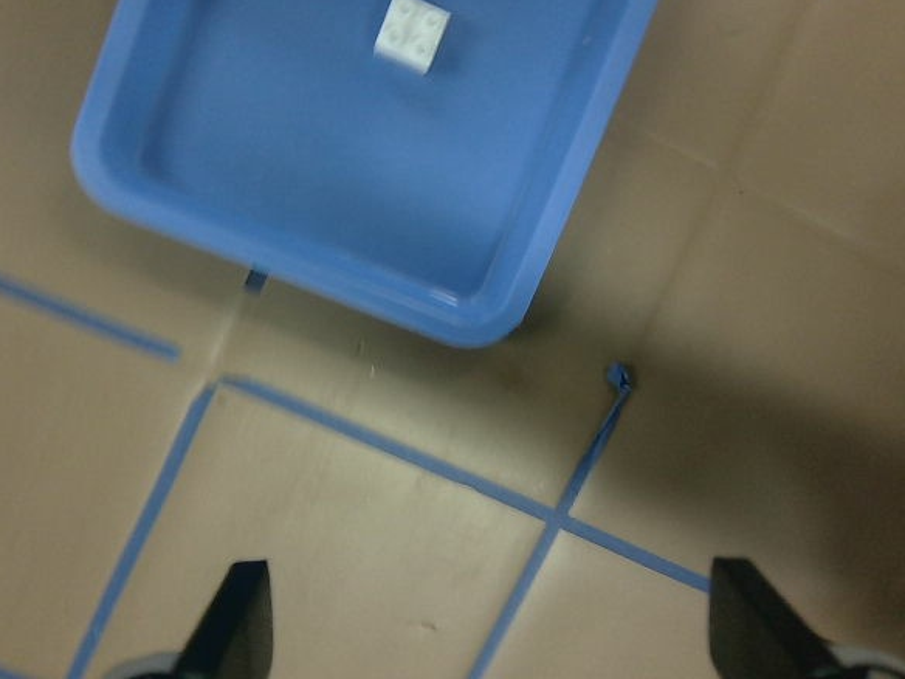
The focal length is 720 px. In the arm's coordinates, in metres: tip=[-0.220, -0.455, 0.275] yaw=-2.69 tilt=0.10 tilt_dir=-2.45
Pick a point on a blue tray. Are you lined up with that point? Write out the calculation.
Blue tray: pixel (245, 127)
Going straight down, the gripper lands at: (417, 359)
Offset right in the picture ≈ -0.098 m
Offset up in the picture ≈ 0.143 m
Picture right, in the arm's axes = (cos(yaw), sin(yaw)) = (cos(-2.69), sin(-2.69)) = (-0.900, -0.436)
Picture up, in the arm's axes = (-sin(yaw), cos(yaw)) = (0.436, -0.900)
Move = offset right × picture right + offset up × picture up = -0.098 × (-0.900, -0.436) + 0.143 × (0.436, -0.900) = (0.151, -0.086) m
New position = tip + move = (-0.220, -0.455) + (0.151, -0.086) = (-0.069, -0.541) m
Length of the move = √(0.151² + (-0.086)²) = 0.174 m
Lined up (within 0.02 m)? 0.174 ≥ 0.02, so no
